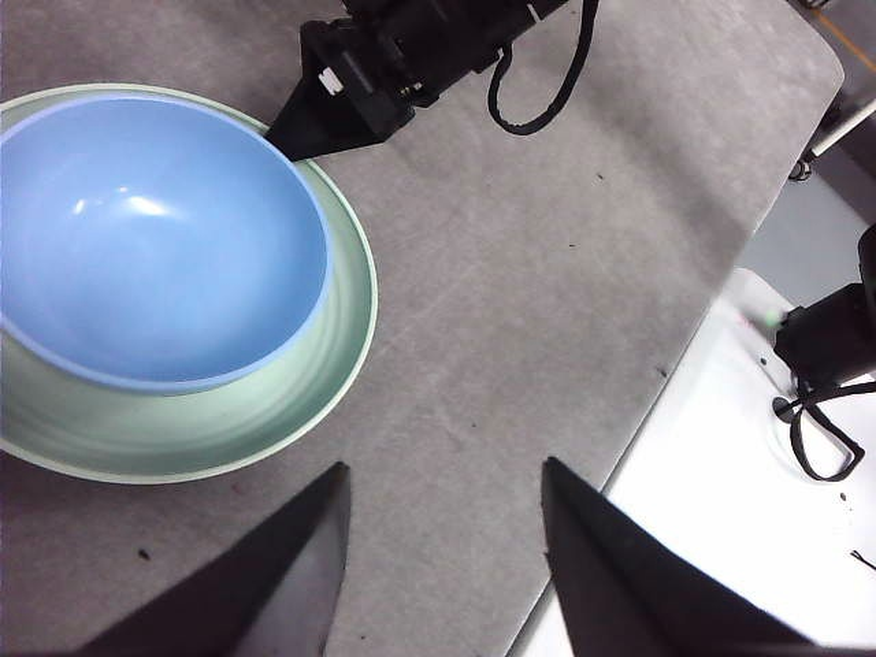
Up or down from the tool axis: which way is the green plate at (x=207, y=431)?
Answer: down
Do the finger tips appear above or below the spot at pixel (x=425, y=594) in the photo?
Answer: above
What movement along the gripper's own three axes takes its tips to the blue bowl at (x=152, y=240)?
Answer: left by 14 cm, up by 1 cm, forward by 18 cm
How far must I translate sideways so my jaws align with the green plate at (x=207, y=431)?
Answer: left by 10 cm
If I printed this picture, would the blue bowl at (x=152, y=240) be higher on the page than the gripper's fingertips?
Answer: yes
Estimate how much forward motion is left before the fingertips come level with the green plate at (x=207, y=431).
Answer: 13 cm
